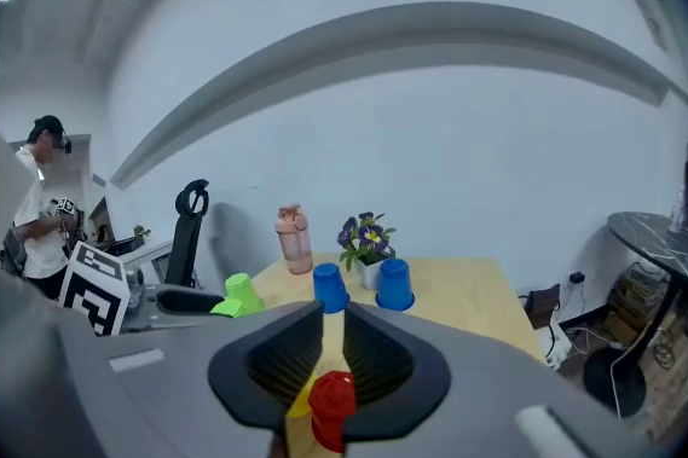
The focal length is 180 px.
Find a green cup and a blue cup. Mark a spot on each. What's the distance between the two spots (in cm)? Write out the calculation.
Green cup: at (240, 289), depth ≈ 30.8 cm
Blue cup: at (328, 279), depth ≈ 30.7 cm
Offset in the image plane ≈ 17.0 cm
Depth offset = 30.8 − 30.7 = 0.1 cm
Total distance = √(offset in the image plane² + depth offset²) = √(17.0² + 0.1²) = 17.0 cm
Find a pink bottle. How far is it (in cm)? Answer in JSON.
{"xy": [293, 224], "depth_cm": 41.4}
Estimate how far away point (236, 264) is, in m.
1.001
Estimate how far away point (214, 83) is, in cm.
60.2
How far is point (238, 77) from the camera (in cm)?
62.2
